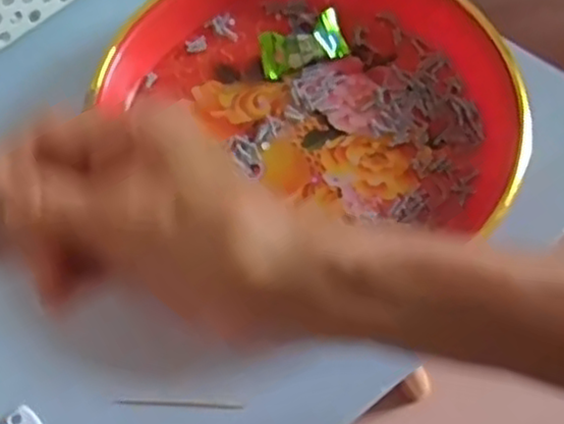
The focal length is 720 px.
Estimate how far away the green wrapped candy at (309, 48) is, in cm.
40.4
